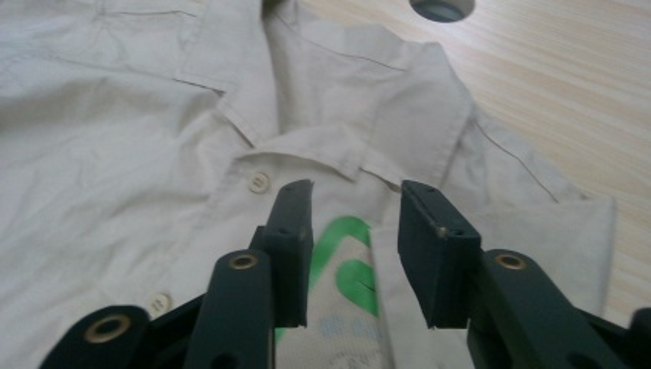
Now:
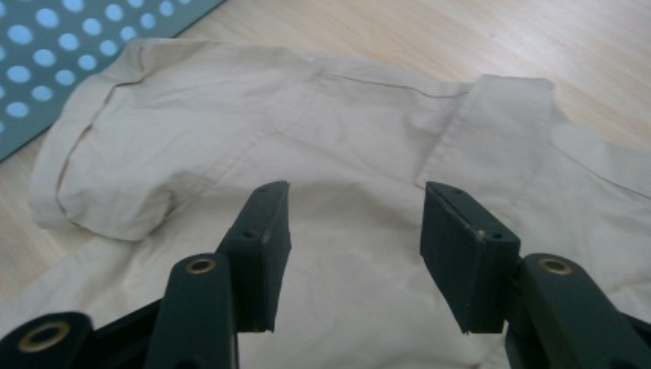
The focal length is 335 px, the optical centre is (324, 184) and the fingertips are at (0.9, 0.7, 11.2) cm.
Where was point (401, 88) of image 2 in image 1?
[173, 14]
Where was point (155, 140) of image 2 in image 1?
out of view
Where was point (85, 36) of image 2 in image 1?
out of view
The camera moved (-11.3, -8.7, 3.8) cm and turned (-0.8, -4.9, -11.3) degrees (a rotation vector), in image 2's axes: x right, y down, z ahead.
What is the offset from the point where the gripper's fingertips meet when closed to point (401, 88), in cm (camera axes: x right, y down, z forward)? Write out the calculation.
In image 1: (173, 14)
Lens distortion: small
Corrected for the turn = (173, 14) rotated by (0.8, 4.9, 11.3) degrees = (240, -10)
Shift in x = 240 - 401 = -161 px
Pixels from centre = 240 - 324 = -84 px
Depth = (focal length * move right - pixels from centre * move ahead) / shift = (335 * (-11.3) - (-84) * 3.8) / (-161) = (-3785.5 - (-319.2)) / (-161) = -3466.3 / (-161) = 21.5 cm
Right of the camera = (x - centre x) * depth / focal length = (401 - 324) * 21.5 / 335 = 4.9 cm
Down from the camera = (y - centre y) * depth / focal length = (88 - 184) * 21.5 / 335 = -6.2 cm
From the fingertips = (right, down, depth) - fingertips = (4.9, -6.2, 21.5) - (0.9, 0.7, 11.2) = (4.0, -6.9, 10.3) cm
Would closing now pinch that exact spot? no
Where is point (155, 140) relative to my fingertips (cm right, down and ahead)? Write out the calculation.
In image 1: out of view, so can't triangulate
Depth: about 16.3 cm
Right of the camera = (x - centre x) * depth / focal length = (155 - 324) * 16.3 / 335 = -8.2 cm
Down from the camera = (y - centre y) * depth / focal length = (140 - 184) * 16.3 / 335 = -2.1 cm
From the fingertips = (right, down, depth) - fingertips = (-8.2, -2.1, 16.3) - (0.9, 0.7, 11.2) = (-9.1, -2.8, 5.1) cm
Would closing now pinch that exact spot? no
